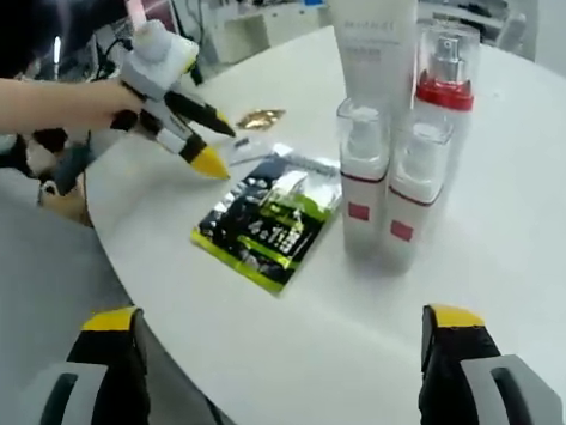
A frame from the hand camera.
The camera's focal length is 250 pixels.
Which one is more distant from the lens: the green packet at (268, 217) or the white tube at (372, 30)?
The green packet

From where the camera is, is the spot at pixel (262, 218) the more distant one compared to the spot at pixel (321, 79)?
No

Let me know the depth of the red-collared bottle at (448, 68).
0.104m

